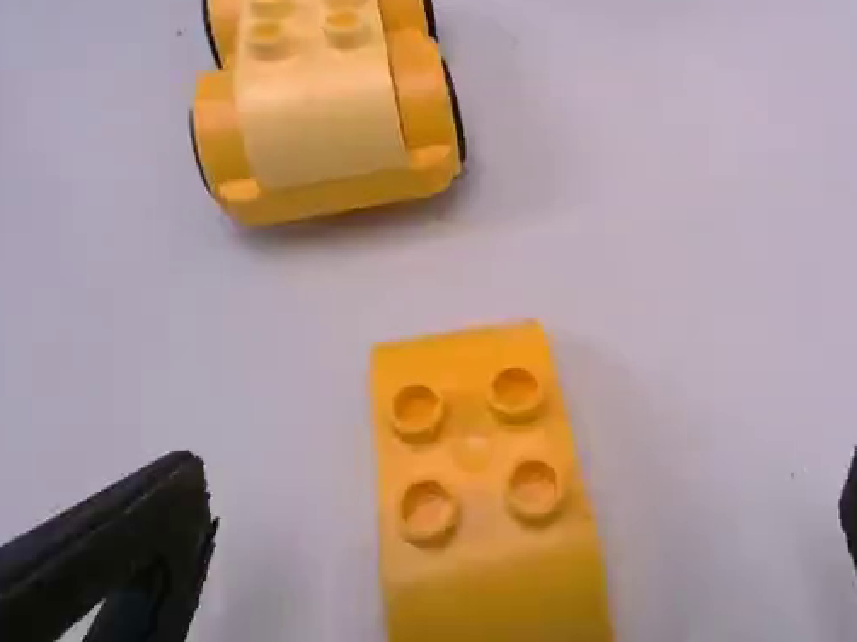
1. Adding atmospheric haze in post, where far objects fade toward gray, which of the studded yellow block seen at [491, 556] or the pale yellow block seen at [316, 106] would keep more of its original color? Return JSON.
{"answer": "the studded yellow block"}
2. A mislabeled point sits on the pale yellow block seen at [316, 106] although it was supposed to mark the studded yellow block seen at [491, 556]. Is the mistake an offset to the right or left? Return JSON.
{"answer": "left"}
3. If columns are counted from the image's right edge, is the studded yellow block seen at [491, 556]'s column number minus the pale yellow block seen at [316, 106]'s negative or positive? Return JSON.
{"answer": "negative"}
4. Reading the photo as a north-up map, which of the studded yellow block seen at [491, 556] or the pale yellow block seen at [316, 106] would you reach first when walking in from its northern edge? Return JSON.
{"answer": "the pale yellow block"}
